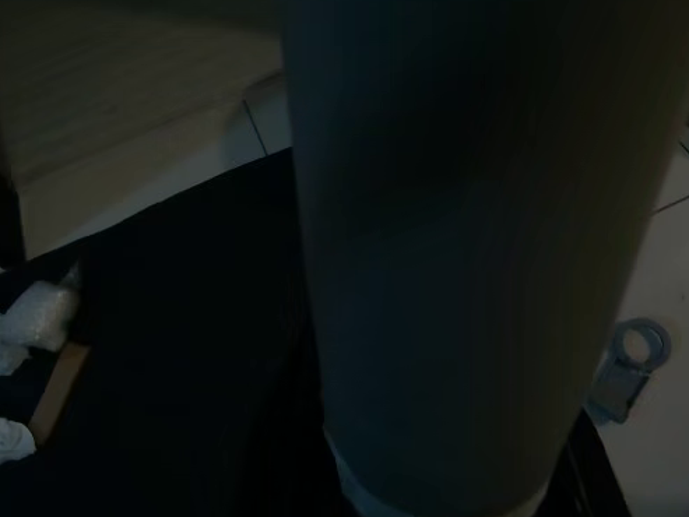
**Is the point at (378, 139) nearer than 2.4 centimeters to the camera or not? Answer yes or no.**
no

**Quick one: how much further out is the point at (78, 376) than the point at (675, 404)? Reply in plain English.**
My estimate is 16.7 centimeters.

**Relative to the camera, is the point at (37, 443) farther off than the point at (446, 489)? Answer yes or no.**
yes

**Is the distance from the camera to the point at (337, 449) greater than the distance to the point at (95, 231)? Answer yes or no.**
no

